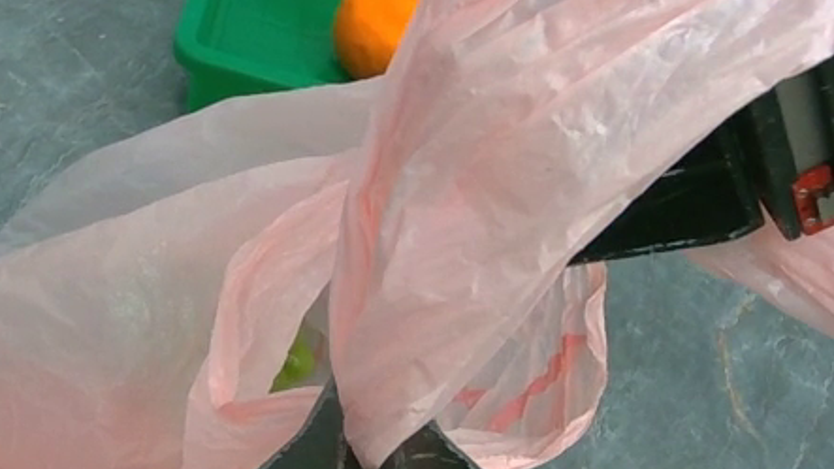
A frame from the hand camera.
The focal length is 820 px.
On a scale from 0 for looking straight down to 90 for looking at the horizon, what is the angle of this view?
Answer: roughly 46 deg
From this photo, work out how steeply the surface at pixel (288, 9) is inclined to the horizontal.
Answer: roughly 1 deg
